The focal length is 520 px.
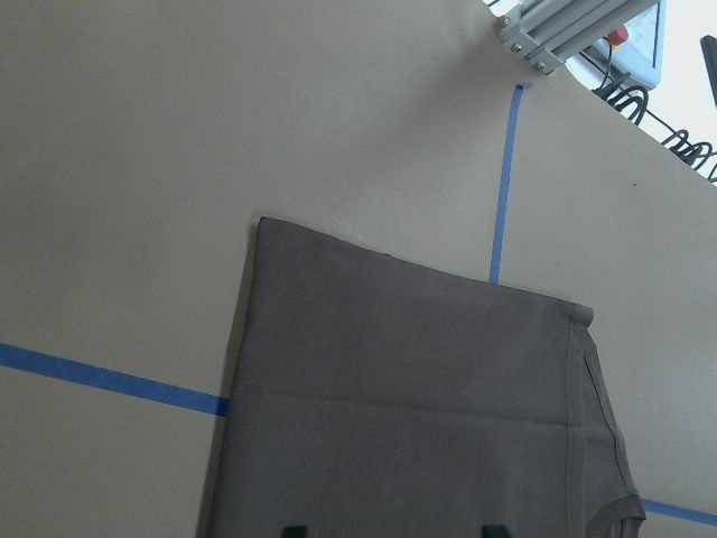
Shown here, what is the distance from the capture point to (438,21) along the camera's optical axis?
18.04 inches

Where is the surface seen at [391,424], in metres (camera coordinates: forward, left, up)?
(0.353, -0.022, -0.103)

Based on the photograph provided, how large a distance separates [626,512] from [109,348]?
1.467ft

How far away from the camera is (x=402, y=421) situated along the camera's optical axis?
0.358m

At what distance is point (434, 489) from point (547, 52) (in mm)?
398

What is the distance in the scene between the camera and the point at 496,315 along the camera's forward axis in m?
0.427

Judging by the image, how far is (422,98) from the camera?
0.431m

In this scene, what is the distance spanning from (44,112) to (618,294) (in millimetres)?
503

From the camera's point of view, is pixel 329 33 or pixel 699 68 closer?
pixel 329 33

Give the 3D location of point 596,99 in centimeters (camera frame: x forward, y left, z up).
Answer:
(56.8, -25.9, 18.9)

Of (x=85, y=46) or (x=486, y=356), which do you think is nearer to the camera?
(x=85, y=46)

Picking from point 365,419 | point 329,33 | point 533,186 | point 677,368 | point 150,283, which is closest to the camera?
point 150,283

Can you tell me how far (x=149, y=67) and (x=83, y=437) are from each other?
21.4 centimetres

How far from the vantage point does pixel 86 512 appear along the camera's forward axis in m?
0.254

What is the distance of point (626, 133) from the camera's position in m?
0.587

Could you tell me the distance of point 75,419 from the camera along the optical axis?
25.9cm

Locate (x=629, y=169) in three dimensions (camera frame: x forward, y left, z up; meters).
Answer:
(0.575, -0.298, 0.113)

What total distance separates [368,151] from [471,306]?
0.477 feet

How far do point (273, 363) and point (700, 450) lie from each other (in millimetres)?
486

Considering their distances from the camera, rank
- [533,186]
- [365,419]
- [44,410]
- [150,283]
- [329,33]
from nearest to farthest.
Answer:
1. [44,410]
2. [150,283]
3. [365,419]
4. [329,33]
5. [533,186]

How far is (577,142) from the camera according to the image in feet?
1.748

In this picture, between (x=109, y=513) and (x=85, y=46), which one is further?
(x=85, y=46)

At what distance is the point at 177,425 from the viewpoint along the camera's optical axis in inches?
11.15
